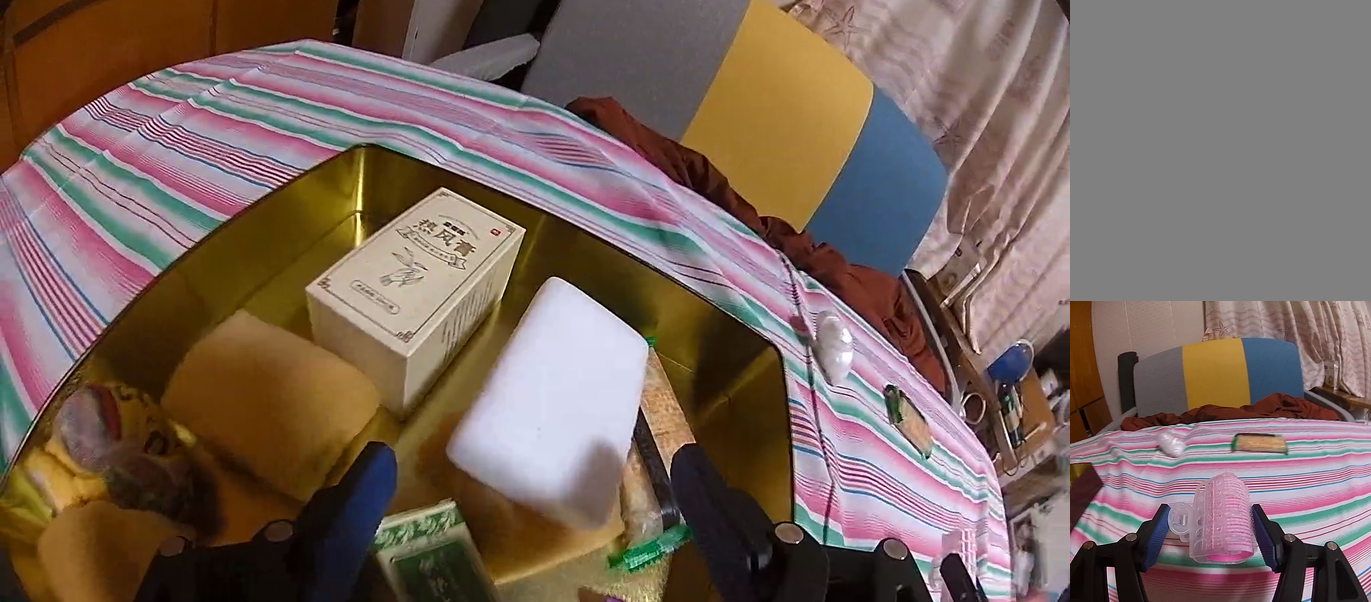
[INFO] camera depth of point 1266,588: 94 mm
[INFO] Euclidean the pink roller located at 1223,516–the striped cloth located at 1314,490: 164 mm
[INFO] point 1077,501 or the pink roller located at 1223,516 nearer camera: the pink roller located at 1223,516
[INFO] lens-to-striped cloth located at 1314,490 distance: 192 mm
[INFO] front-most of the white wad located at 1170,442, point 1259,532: point 1259,532
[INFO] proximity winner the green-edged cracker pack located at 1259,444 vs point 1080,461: the green-edged cracker pack located at 1259,444
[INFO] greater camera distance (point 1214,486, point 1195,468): point 1195,468
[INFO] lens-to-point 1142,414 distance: 963 mm
